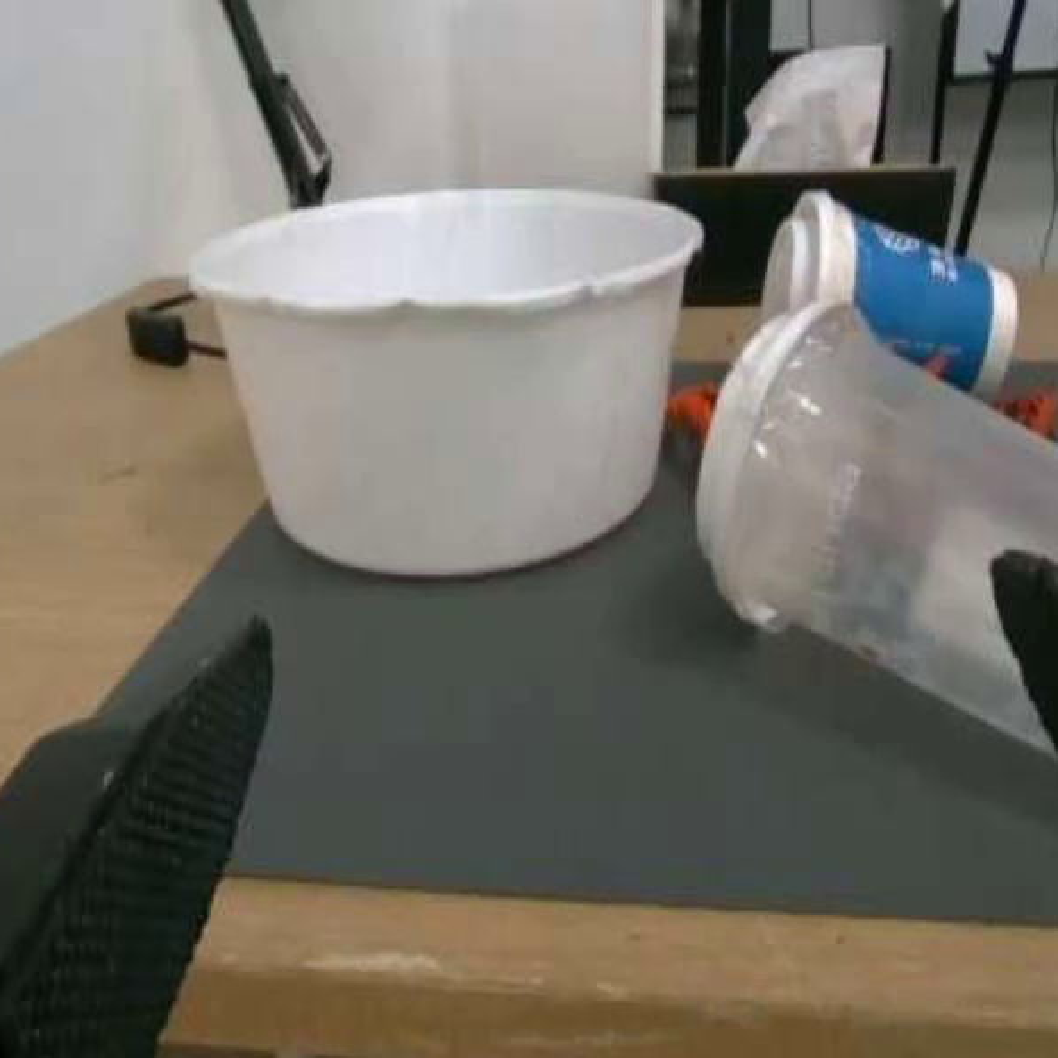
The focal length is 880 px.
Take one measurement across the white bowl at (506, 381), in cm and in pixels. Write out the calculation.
Physical span ≈ 17.7 cm
Edge pixels: (236, 389), (666, 377)
Apparent span = sqrt((666 - 236)^2 + (389 - 377)^2) = 430 px
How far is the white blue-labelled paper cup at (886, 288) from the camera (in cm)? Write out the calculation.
Physical span ≈ 13.2 cm
Edge pixels: (773, 248), (1015, 334)
Apparent span = sqrt((1015 - 773)^2 + (334 - 248)^2) = 257 px
Depth = focal length * physical span / apparent span = 880 * 13.2 / 257 = 45.2 cm
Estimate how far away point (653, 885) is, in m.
0.223
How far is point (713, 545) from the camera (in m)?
0.286
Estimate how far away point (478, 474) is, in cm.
33.1
